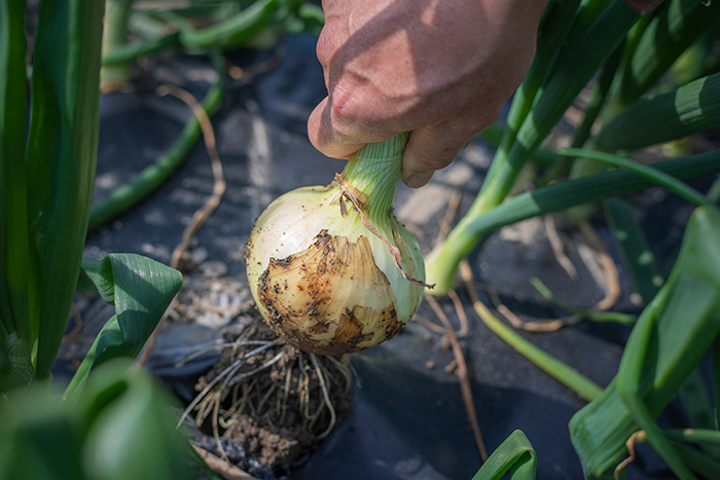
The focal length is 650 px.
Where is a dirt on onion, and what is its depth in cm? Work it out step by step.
Pixel: (272, 397)
Endpoints: (195, 389), (350, 403)
Span in pixels = √((350 − 195)² + (403 − 389)²) = 156 px
Physical span ≈ 9.1 cm
Depth = focal length × physical span / span in pixels = 650 × 9.1 / 156 = 37.9 cm
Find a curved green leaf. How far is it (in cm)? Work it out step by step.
Pixel: (132, 307)
Endpoints: (73, 400), (149, 259)
Span in pixels = √((149 − 73)² + (400 − 259)²) = 160 px
Physical span ≈ 7.2 cm
Depth = focal length × physical span / span in pixels = 650 × 7.2 / 160 = 29.2 cm
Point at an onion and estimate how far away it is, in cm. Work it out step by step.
Pixel: (337, 259)
Endpoints: (302, 349), (391, 138)
Span in pixels = √((391 − 302)² + (349 − 138)²) = 229 px
Physical span ≈ 11.4 cm
Depth = focal length × physical span / span in pixels = 650 × 11.4 / 229 = 32.4 cm
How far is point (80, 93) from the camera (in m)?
0.281
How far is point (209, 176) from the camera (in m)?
0.571
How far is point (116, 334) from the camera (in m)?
0.289
